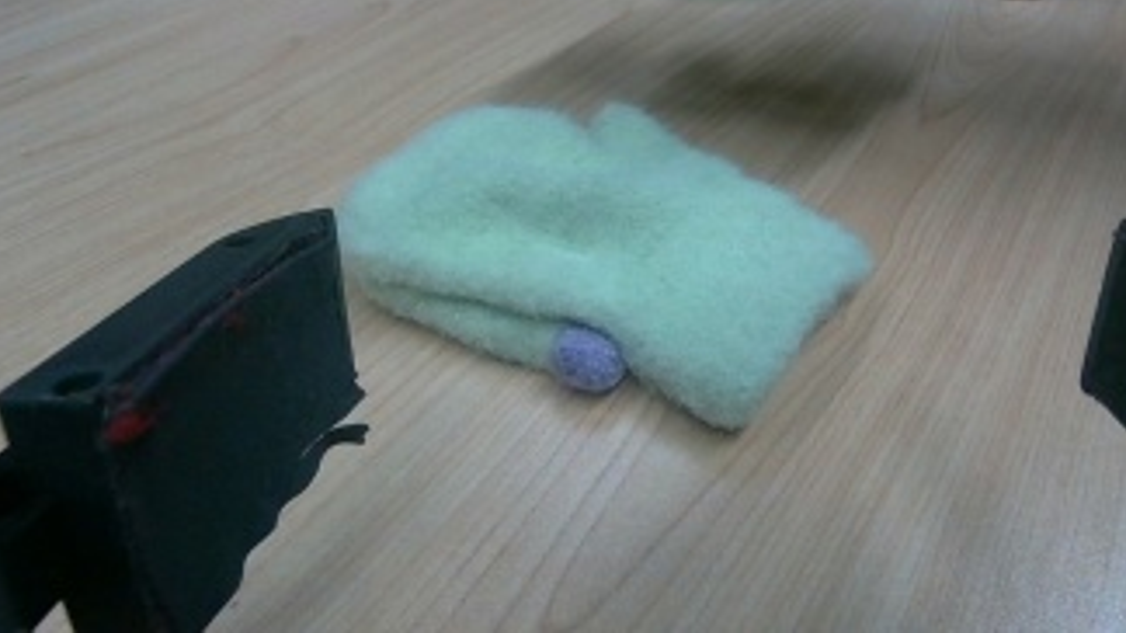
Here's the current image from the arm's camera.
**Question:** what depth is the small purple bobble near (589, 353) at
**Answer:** I'd say 15.0 cm.

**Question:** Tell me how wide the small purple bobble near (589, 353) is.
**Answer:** About 1.3 cm.

